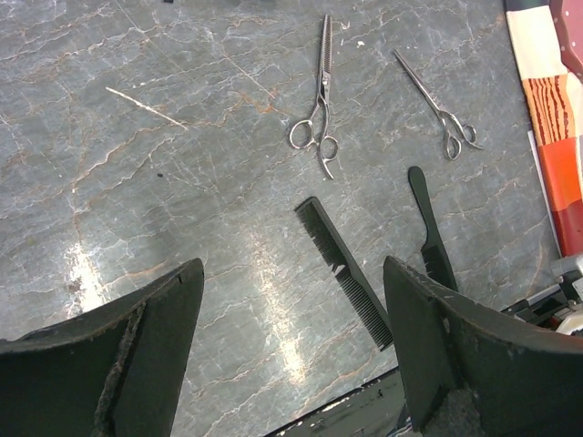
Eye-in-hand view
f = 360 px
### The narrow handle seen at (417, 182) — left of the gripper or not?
No.

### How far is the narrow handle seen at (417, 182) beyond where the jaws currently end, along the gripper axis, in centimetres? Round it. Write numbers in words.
Twenty-one centimetres.

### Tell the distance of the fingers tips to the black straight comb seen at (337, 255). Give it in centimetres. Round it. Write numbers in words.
Twenty-two centimetres.

